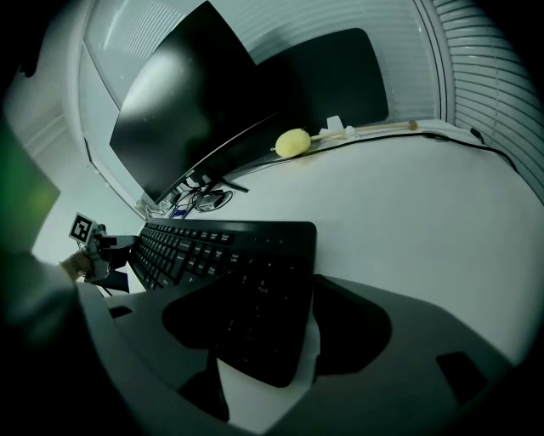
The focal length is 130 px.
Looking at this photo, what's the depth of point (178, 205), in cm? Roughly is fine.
49
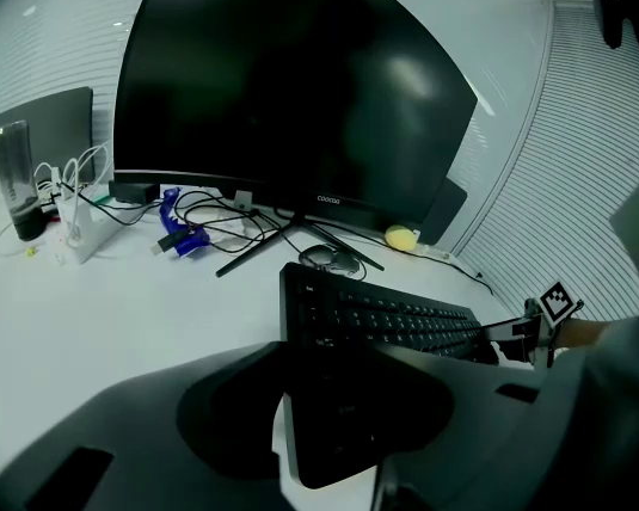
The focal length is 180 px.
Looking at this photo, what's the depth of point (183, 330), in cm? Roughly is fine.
16
